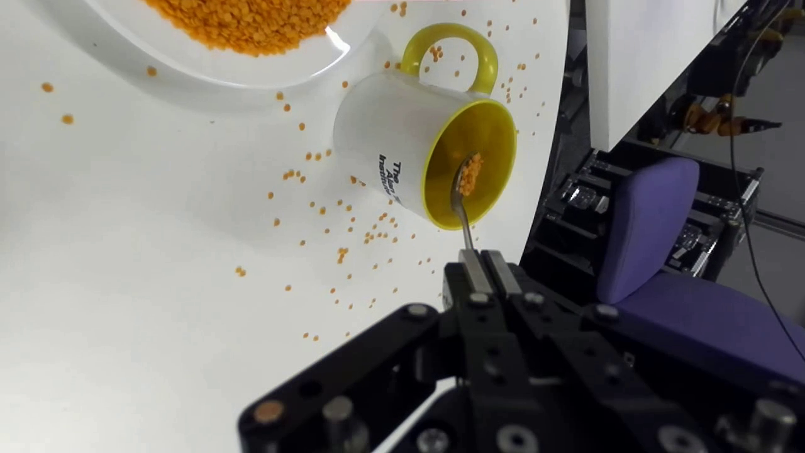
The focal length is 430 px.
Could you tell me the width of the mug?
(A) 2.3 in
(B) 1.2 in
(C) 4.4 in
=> (C) 4.4 in
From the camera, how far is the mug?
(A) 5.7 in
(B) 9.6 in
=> (B) 9.6 in
